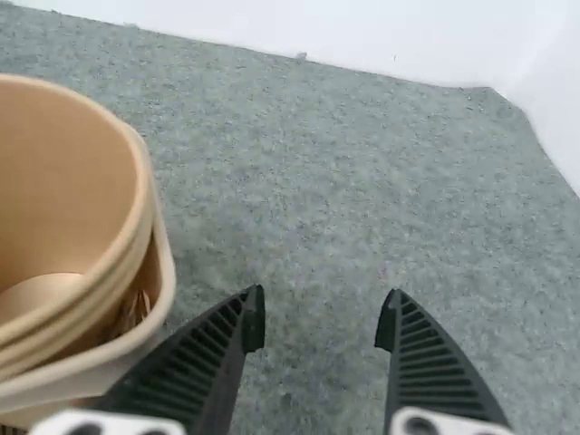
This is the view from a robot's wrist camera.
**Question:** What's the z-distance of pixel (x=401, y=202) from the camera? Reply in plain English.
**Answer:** The distance between the lens and pixel (x=401, y=202) is 0.309 m.

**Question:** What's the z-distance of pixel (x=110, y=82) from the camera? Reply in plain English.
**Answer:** The distance between the lens and pixel (x=110, y=82) is 0.338 m.

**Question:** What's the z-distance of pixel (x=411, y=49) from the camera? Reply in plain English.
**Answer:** The distance between the lens and pixel (x=411, y=49) is 0.457 m.

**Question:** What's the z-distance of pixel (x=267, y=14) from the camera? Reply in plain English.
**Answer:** The distance between the lens and pixel (x=267, y=14) is 0.432 m.

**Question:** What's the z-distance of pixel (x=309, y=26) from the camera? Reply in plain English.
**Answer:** The distance between the lens and pixel (x=309, y=26) is 0.439 m.

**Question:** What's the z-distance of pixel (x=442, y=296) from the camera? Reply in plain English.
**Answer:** The distance between the lens and pixel (x=442, y=296) is 0.262 m.

